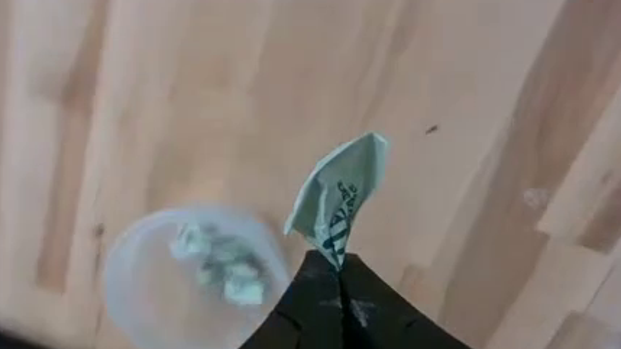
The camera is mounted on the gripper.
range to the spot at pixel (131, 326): 13 inches.
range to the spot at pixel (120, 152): 11 inches.
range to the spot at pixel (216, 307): 12 inches.
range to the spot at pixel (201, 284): 12 inches.
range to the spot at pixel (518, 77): 10 inches.
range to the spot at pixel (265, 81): 10 inches.
